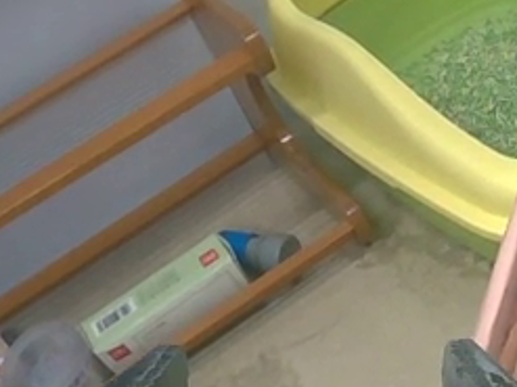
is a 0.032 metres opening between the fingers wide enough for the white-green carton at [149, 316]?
no
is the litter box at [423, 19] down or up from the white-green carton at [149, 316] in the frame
up
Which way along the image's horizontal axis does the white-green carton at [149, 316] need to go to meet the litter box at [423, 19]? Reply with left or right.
right
